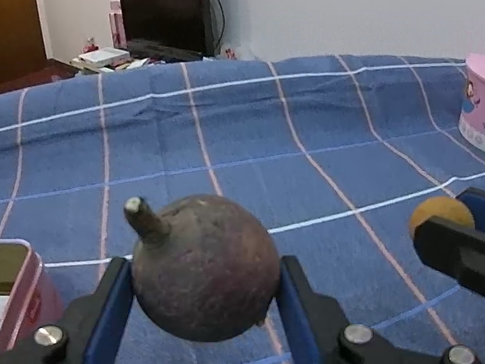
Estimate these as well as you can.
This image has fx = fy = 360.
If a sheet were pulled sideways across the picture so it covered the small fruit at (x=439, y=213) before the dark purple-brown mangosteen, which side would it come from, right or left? right
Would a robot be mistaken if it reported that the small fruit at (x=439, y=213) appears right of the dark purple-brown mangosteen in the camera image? no
